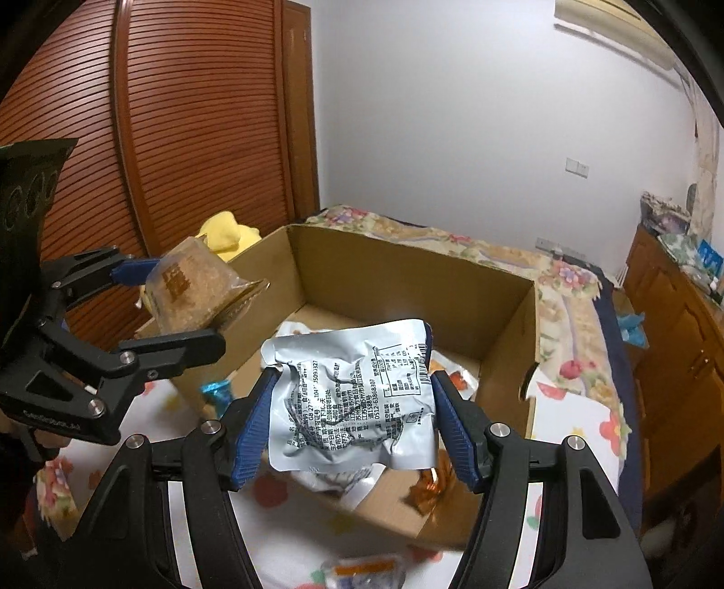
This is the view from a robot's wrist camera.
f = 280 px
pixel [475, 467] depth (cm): 6
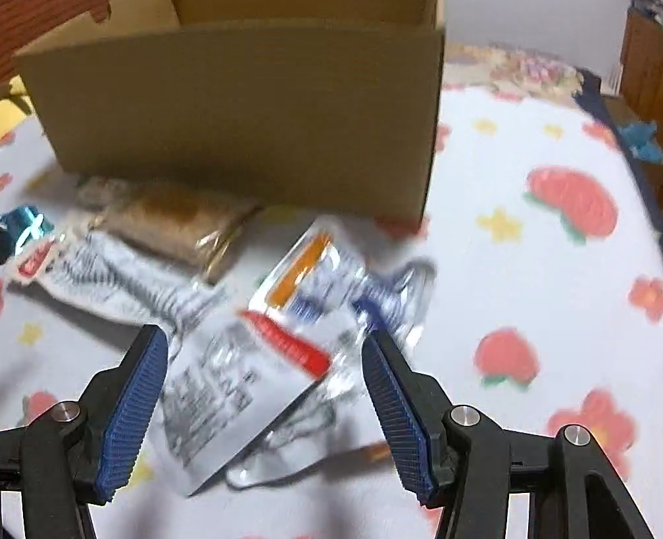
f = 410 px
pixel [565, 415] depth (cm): 16
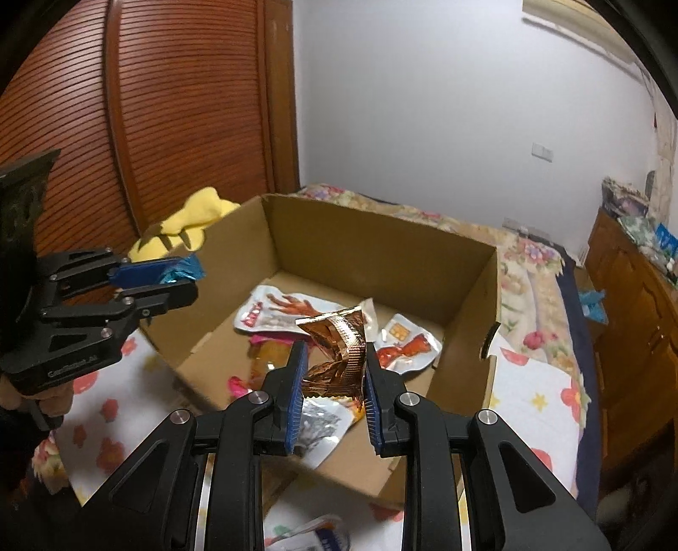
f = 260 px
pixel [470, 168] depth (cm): 152
